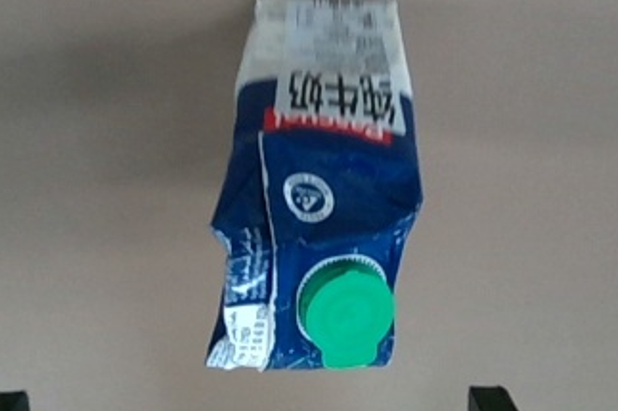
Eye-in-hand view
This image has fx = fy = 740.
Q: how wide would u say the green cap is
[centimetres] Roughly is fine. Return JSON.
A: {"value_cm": 3}
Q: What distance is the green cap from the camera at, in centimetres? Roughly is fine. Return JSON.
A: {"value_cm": 24}
